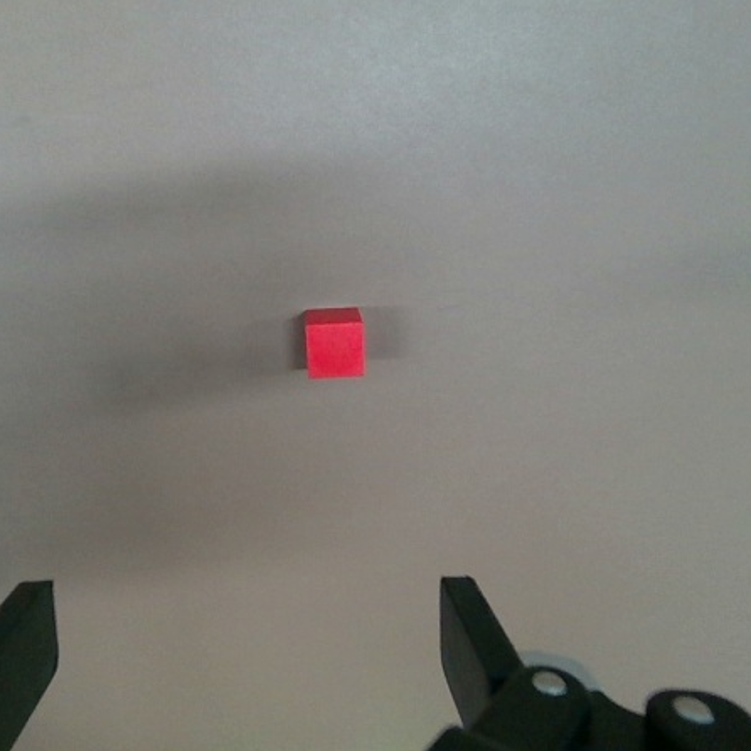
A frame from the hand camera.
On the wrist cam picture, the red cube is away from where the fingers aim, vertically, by 1.8in up.
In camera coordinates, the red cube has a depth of 15.7in.
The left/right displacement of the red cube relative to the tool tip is 1.5in right.
